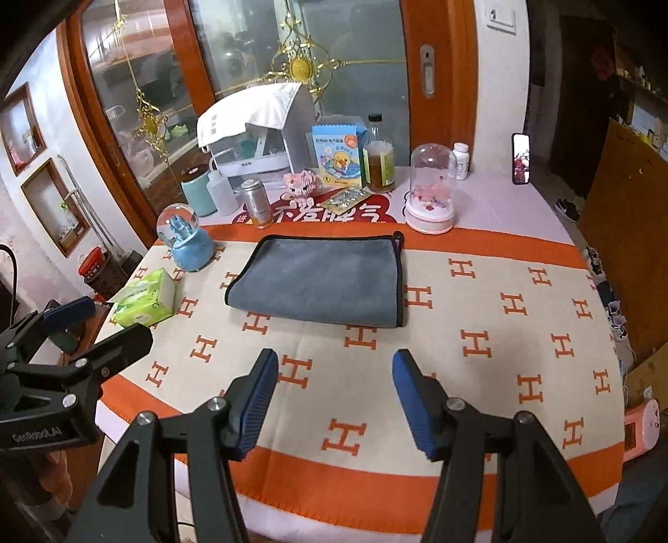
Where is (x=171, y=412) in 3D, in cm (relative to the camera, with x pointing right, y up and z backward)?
(-26.5, -20.3, -31.5)

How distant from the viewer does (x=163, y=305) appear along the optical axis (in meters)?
0.41

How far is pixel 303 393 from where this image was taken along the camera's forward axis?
0.32 meters

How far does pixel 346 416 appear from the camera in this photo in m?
0.30

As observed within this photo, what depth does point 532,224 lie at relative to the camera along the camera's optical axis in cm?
46.6

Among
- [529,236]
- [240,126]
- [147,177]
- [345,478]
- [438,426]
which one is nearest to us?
[438,426]

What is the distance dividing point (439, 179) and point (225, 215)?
55.2cm

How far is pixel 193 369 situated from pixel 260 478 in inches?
8.25

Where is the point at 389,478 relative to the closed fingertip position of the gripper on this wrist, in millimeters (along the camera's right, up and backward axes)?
(63, -191, -109)

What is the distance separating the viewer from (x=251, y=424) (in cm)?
7.8

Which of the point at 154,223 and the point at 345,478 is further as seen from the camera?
the point at 154,223

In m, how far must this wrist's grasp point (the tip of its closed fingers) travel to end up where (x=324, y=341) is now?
0.24

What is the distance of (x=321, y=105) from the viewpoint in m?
0.62

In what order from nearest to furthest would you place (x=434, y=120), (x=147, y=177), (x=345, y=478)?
(x=345, y=478)
(x=434, y=120)
(x=147, y=177)

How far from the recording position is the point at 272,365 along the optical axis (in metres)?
0.11

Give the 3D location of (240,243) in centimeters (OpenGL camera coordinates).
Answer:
(-21.5, 9.9, -54.8)

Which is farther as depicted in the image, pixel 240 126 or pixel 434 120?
pixel 434 120

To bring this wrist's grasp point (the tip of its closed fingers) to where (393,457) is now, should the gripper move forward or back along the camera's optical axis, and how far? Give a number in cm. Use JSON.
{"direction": "forward", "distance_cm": 12.4}

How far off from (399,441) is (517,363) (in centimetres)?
20.5

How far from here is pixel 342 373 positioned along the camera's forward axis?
33.5cm

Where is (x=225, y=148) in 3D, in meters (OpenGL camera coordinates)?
(-0.318, 0.402, -0.614)

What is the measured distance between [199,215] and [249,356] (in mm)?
510

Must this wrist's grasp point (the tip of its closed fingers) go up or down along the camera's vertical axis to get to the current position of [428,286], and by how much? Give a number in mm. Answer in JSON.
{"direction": "up", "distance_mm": 37}

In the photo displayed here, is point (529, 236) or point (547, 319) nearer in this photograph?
point (547, 319)

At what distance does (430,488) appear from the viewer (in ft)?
0.72

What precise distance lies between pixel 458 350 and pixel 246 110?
26.39 inches

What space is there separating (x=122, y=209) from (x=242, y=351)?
1326 mm
